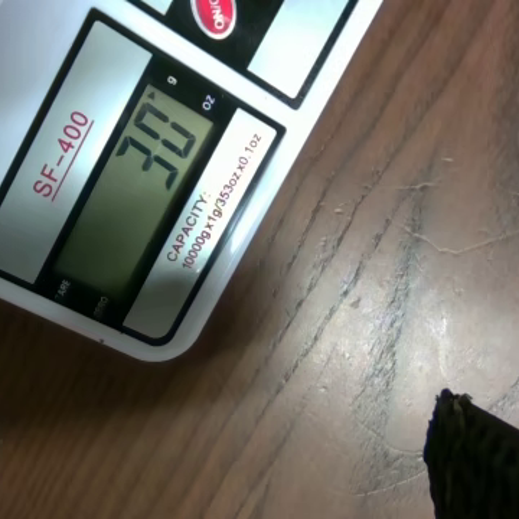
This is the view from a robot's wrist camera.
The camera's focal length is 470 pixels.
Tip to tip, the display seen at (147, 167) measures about 2.1 inches.
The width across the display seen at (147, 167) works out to 0.8 inches.
